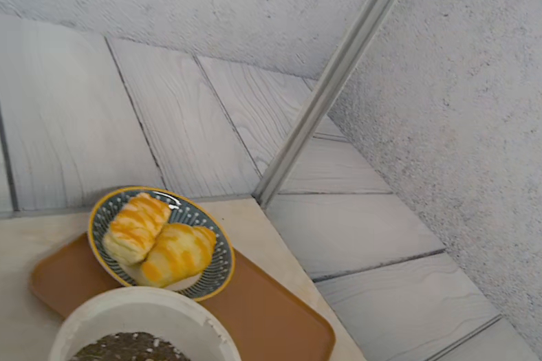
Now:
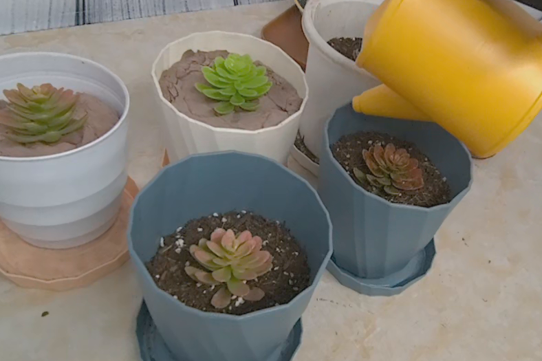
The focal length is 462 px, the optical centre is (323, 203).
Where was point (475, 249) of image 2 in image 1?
out of view
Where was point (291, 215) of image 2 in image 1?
out of view
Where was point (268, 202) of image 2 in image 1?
out of view
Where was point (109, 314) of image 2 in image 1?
out of view
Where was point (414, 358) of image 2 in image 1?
out of view
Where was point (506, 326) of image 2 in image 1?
out of view
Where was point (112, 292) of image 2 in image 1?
out of view
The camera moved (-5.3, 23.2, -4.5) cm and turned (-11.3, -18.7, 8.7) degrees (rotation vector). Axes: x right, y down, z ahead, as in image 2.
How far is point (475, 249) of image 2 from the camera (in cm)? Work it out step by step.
Match in image 1: out of view, so can't triangulate
Depth: about 52.4 cm
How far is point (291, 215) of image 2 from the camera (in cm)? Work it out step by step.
Match in image 1: out of view, so can't triangulate
Depth: about 36.9 cm
